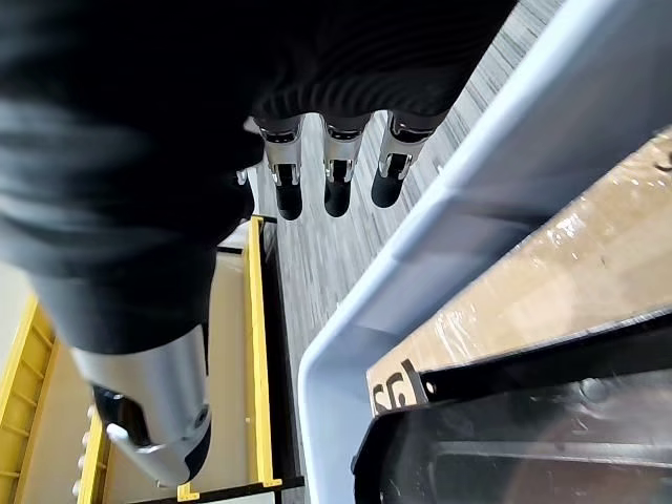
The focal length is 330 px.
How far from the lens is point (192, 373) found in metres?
0.076

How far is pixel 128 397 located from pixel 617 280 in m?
0.129

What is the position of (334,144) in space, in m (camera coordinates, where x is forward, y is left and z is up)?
(0.142, -0.006, 0.053)

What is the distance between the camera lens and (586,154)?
0.517 ft

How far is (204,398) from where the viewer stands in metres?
0.084

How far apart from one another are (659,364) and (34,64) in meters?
0.166

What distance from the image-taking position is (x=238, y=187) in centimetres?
6.6

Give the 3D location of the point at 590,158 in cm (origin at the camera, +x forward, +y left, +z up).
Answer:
(15.9, -13.0, 5.3)

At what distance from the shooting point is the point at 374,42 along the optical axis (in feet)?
0.207

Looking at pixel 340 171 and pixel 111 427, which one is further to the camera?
pixel 340 171

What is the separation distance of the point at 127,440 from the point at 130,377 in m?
0.021

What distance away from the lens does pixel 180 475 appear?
0.088m

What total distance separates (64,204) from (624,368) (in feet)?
0.524

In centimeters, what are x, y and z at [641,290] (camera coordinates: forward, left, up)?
(8.9, -8.7, -0.6)

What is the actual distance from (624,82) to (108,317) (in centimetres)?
19.2

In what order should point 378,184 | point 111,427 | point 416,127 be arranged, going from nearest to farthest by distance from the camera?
point 111,427, point 416,127, point 378,184

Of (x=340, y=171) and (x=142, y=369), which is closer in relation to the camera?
(x=142, y=369)

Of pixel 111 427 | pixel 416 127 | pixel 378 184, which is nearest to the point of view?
pixel 111 427

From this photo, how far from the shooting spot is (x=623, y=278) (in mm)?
93

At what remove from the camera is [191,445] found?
0.278ft

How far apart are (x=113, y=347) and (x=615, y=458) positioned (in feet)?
0.528

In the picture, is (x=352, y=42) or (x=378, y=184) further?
(x=378, y=184)

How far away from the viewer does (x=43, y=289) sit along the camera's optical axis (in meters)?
0.058
